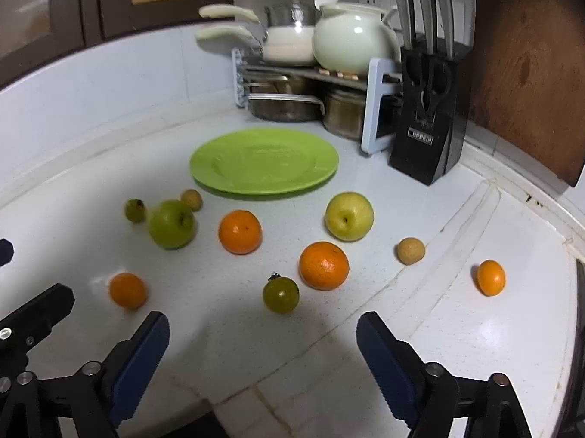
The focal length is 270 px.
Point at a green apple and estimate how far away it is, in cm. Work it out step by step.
Position in the image: (348, 217)
Edge pixels: (338, 238), (360, 194)
Apparent size = √((360 - 338)² + (238 - 194)²) = 49 px
Actual size ≈ 4.8 cm
Distance = focal length · actual size / apparent size = 270 · 4.8 / 49 = 26.4 cm
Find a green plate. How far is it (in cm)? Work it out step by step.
Position in the image: (264, 160)
Edge pixels: (189, 163), (338, 159)
Apparent size = √((338 - 189)² + (163 - 159)²) = 149 px
Actual size ≈ 21.8 cm
Distance = focal length · actual size / apparent size = 270 · 21.8 / 149 = 39.5 cm
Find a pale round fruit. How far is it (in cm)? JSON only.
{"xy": [410, 250], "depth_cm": 22.5}
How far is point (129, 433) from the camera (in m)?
0.132
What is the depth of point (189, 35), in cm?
46.8
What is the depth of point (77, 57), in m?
0.352
